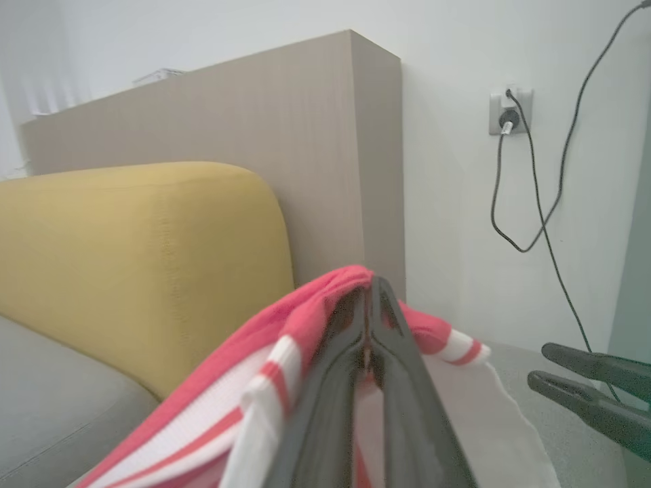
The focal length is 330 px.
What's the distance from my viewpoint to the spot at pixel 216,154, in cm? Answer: 85.1 centimeters.
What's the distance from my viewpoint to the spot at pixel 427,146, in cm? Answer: 81.7 centimeters.
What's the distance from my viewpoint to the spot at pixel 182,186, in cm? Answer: 57.7 centimeters.
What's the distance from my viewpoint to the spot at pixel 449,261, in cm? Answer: 85.1 centimeters.
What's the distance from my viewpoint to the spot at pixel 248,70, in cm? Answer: 73.9 centimeters.
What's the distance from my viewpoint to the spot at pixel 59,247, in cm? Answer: 69.1 centimeters.
